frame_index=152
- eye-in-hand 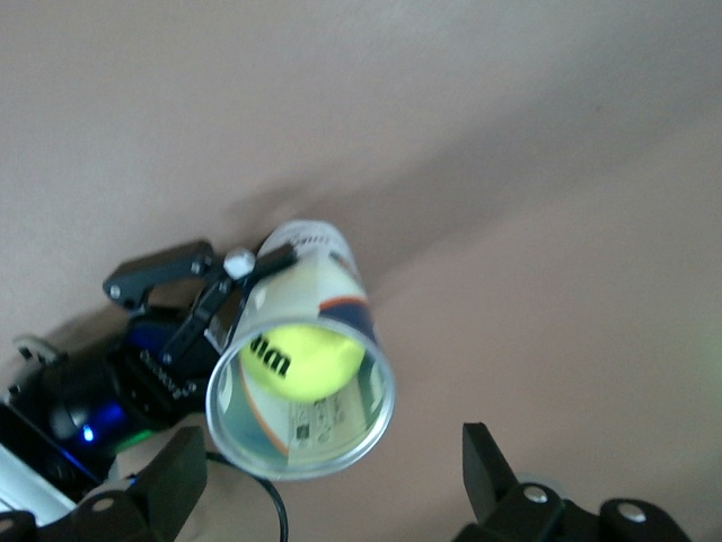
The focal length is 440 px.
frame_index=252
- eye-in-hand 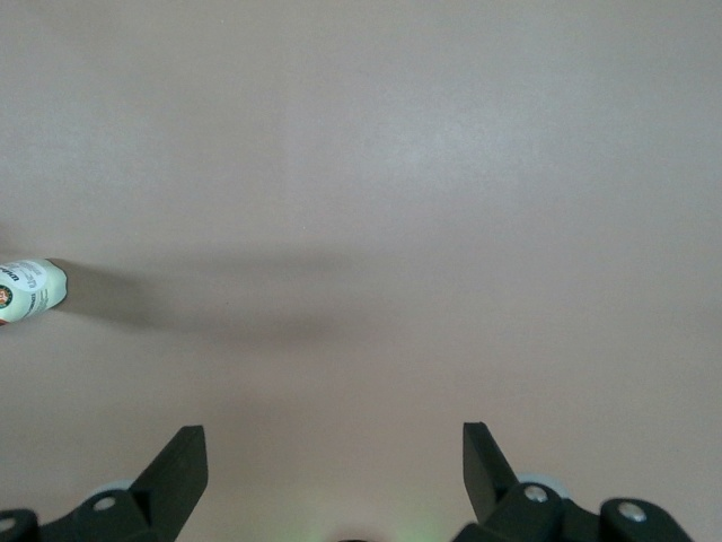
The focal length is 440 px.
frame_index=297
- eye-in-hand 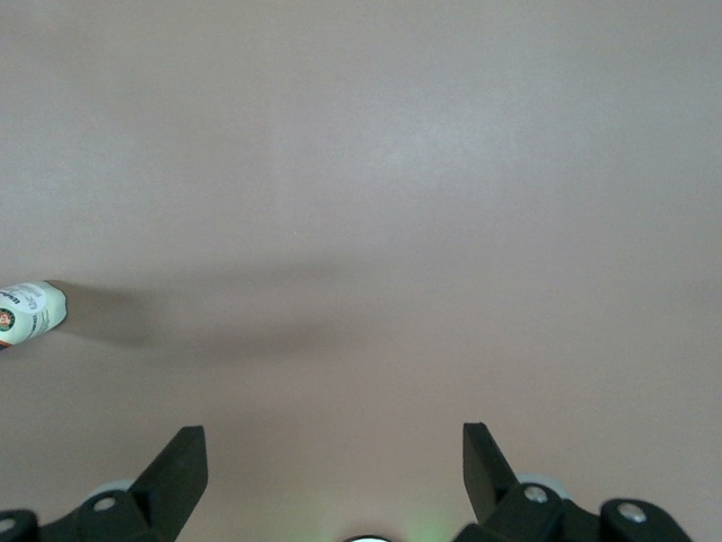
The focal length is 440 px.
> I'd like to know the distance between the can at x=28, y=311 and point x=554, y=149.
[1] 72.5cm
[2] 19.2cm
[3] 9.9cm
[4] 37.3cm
[1]
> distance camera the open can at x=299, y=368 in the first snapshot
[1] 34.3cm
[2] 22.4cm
[2]
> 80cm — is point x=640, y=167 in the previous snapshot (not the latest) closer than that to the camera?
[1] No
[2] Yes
[2]
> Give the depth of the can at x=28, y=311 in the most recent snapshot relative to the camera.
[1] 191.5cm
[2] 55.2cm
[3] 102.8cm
[2]
